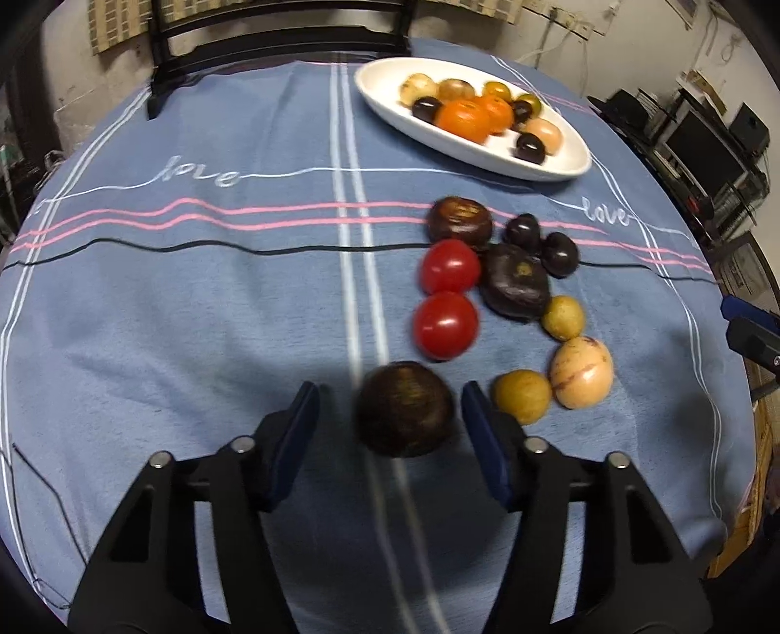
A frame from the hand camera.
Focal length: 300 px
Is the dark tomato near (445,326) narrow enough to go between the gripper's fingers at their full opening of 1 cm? no
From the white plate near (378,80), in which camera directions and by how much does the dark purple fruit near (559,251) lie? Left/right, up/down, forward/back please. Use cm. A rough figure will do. 12 cm to the right; 21 cm down; 8 cm back
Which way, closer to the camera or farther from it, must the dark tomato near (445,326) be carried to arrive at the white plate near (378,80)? farther
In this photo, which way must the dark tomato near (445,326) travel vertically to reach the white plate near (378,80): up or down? up
